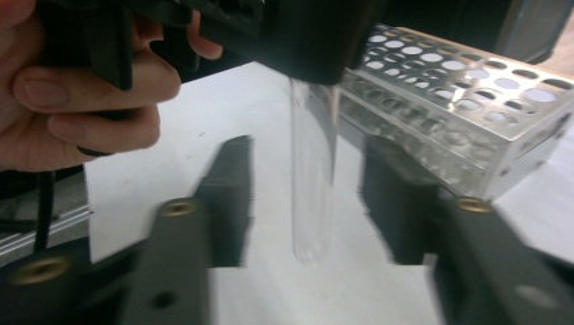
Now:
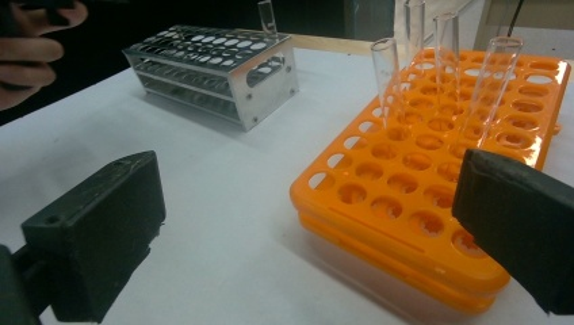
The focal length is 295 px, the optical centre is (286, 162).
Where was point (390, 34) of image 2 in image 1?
[545, 55]
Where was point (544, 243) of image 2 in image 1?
on the gripper
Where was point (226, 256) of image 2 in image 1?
out of view
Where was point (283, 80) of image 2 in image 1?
[545, 149]
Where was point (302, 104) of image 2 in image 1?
[562, 191]
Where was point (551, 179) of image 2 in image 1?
on the gripper
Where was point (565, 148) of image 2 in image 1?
out of view
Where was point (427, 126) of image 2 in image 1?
out of view
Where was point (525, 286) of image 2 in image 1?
on the gripper
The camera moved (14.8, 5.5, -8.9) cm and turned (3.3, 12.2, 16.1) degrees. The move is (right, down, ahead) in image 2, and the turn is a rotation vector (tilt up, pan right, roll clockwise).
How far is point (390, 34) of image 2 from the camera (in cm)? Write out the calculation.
In image 1: (545, 55)
Lens distortion: small
With the camera's turn undone = (545, 55) rotated by (-3.3, -12.2, -16.1) degrees = (417, 37)
Shift in x = 417 - 390 = 27 px
Pixels from centre = 417 - 286 = 131 px
Depth = (focal length * move right - pixels from centre * move ahead) / shift = (295 * 14.8 - 131 * (-8.9)) / 27 = (4366 - (-1165.9)) / 27 = 5531.9 / 27 = 204.9 cm
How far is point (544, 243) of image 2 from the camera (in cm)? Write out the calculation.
In image 1: it moves with the camera, so can't triangulate
Depth by eye ≈ 6.2 cm
